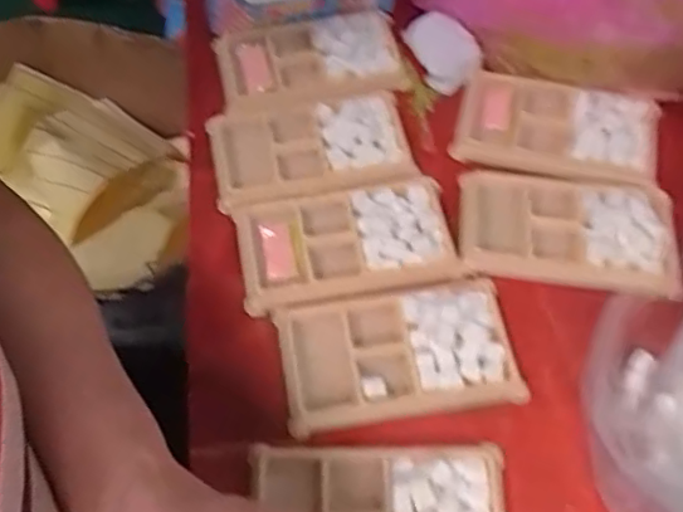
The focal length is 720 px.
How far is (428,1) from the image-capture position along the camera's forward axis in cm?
56.2

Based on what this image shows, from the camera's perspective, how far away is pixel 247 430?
0.42m

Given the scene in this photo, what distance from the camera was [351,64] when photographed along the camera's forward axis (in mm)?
541

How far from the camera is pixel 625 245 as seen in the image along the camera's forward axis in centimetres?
46.1

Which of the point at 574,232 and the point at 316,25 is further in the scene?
the point at 316,25

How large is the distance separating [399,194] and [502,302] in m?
0.10

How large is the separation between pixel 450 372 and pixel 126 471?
197 millimetres

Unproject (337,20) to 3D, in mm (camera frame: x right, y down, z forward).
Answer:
(-3, -183, 562)

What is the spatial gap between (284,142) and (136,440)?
10.35 inches

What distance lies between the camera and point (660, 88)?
52.5cm

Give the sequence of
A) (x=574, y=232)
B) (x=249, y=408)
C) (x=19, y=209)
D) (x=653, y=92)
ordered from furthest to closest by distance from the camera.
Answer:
(x=653, y=92), (x=574, y=232), (x=249, y=408), (x=19, y=209)

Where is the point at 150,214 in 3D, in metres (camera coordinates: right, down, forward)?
(-0.278, -0.060, 1.040)

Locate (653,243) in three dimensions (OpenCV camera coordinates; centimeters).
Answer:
(19.9, -0.8, 46.2)

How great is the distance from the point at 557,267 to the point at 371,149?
150mm

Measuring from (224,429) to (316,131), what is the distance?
8.67 inches

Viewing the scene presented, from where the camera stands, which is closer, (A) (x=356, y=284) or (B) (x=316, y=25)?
(A) (x=356, y=284)

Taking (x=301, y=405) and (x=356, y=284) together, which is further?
(x=356, y=284)

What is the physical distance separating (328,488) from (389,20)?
0.36 m

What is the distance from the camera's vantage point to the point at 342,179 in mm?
494

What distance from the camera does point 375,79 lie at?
1.732ft

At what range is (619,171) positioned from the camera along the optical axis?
1.634 ft

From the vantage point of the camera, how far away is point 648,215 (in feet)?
1.53

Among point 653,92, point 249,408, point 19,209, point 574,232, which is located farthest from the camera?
point 653,92
